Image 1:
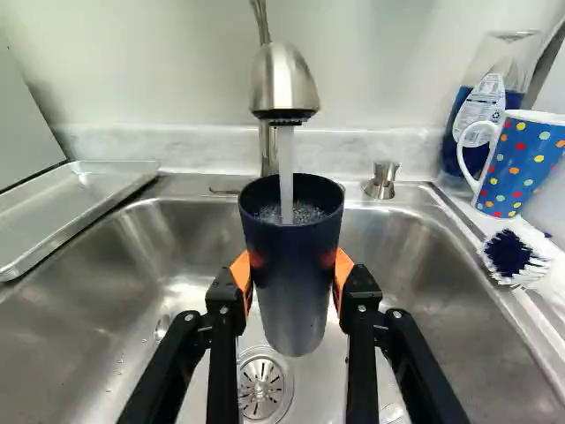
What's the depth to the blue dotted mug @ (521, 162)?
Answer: Estimated at 0.276 meters.
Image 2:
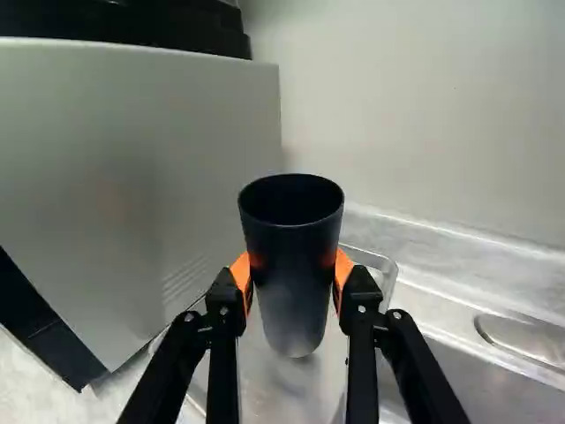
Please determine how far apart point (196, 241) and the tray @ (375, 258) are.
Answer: approx 0.301 meters
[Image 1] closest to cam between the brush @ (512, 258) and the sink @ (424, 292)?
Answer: The closer one is the brush.
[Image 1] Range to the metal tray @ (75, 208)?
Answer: 0.411 meters or so.
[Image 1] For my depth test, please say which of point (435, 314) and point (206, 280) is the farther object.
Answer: I'd go with point (206, 280).
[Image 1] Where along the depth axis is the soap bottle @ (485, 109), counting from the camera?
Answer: The soap bottle @ (485, 109) sits about 0.321 meters away.
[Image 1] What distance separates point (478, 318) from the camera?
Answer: It's 0.232 meters away.
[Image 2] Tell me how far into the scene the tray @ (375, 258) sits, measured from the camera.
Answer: Roughly 0.384 meters from the viewpoint.
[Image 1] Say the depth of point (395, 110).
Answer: 0.409 meters from the camera.
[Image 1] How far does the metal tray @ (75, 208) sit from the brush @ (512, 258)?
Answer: Roughly 0.688 meters.
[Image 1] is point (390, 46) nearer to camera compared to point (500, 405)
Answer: no
